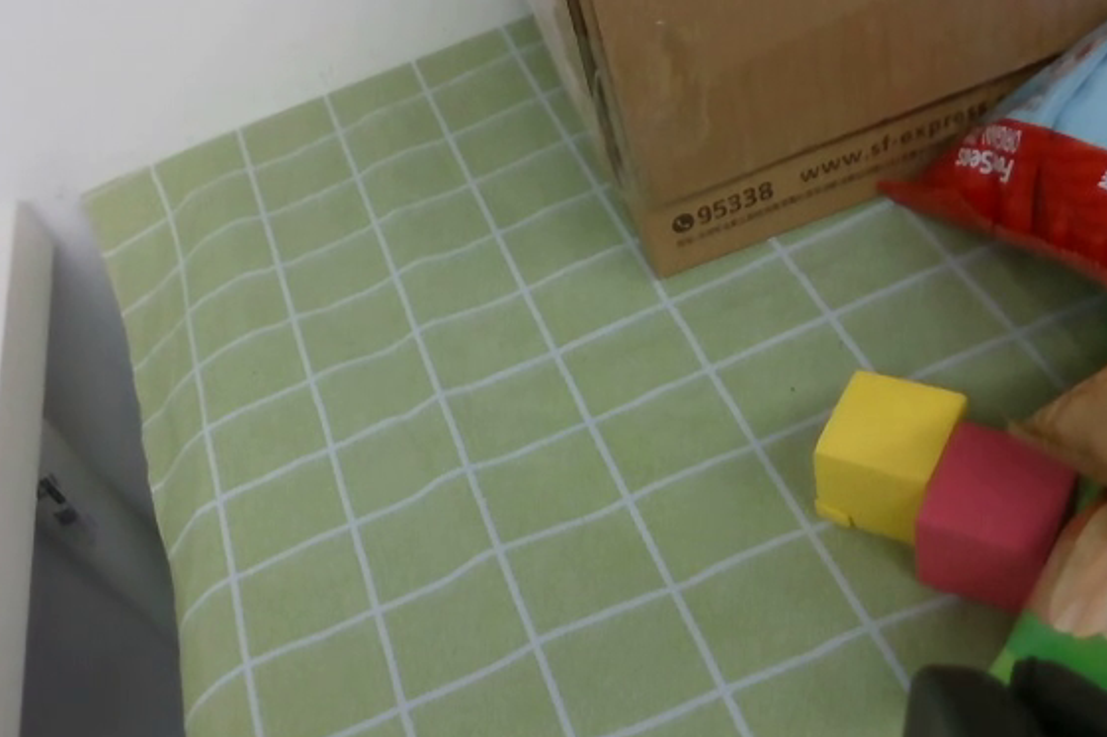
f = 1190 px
Along its longest axis, how long is the yellow cube at column 882, row 453, in inches? Roughly is fine.
2 inches

I'm wondering whether the yellow cube at column 882, row 453 is less wide than 0.79 inches.
Nope

what depth is the yellow cube at column 882, row 453 at
In inches, please. Roughly is fine.
14 inches

